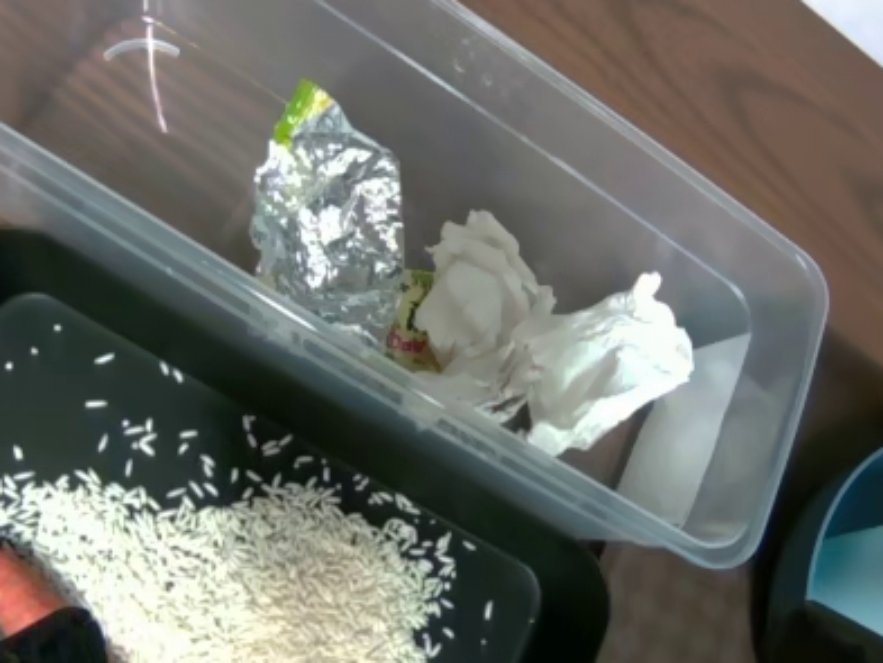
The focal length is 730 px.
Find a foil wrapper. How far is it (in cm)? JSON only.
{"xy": [329, 174], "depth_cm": 28.5}
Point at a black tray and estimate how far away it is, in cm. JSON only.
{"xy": [10, 297], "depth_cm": 27.0}
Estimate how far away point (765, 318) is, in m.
0.297
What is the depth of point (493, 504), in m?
0.299
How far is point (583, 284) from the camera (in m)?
0.341
